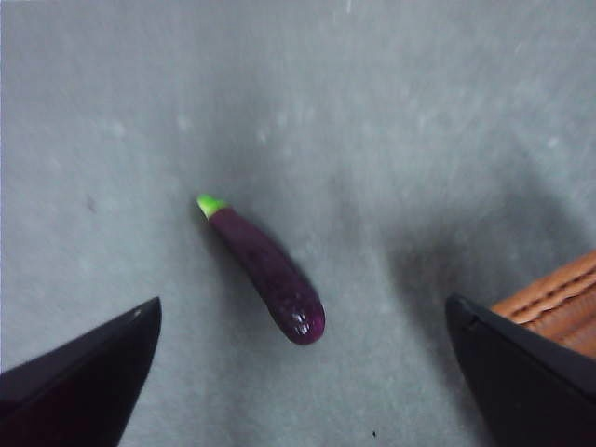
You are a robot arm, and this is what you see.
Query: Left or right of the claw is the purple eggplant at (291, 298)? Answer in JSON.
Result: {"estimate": "left"}
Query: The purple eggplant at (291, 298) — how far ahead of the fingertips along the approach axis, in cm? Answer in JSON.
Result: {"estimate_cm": 20}
